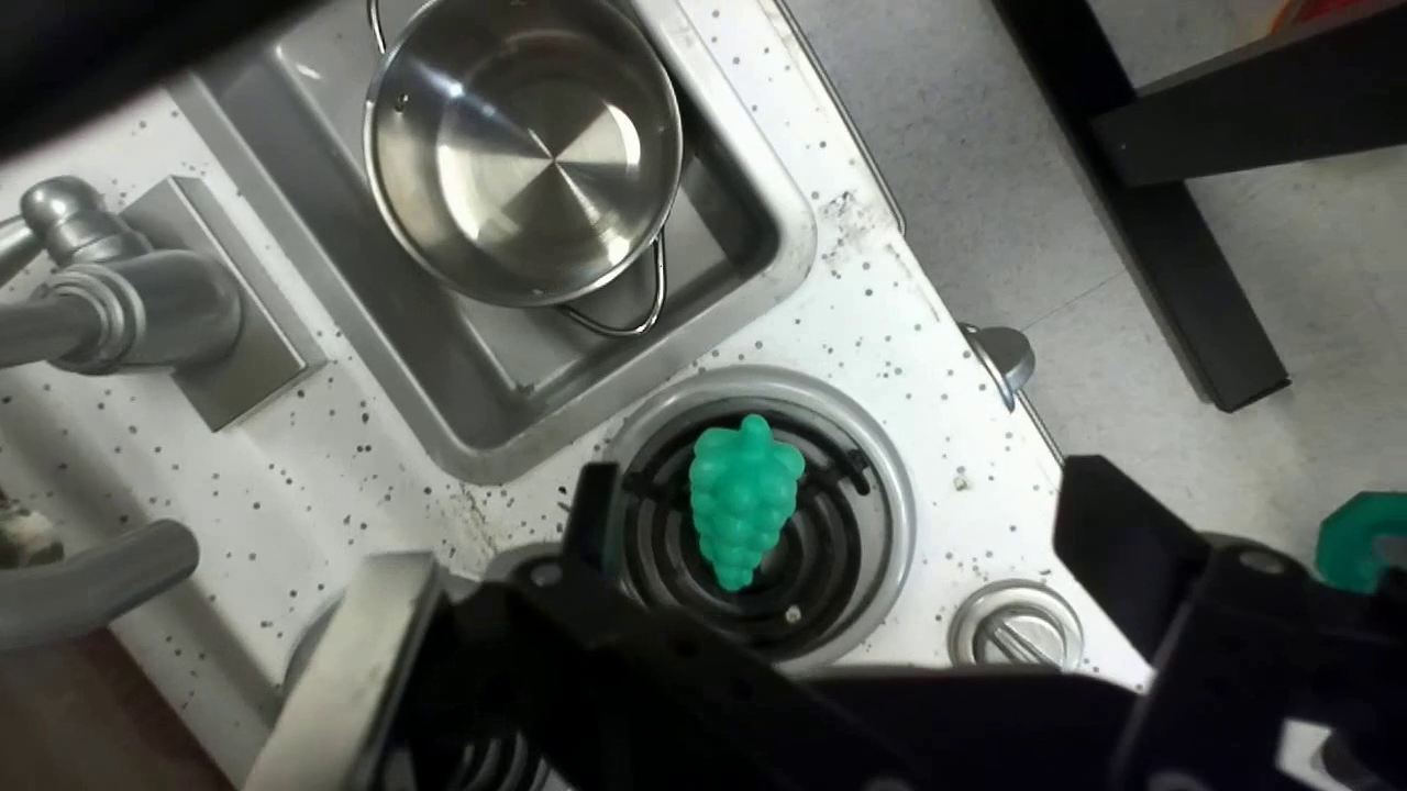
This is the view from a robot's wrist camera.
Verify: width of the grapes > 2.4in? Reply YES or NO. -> NO
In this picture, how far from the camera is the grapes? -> 10.6in
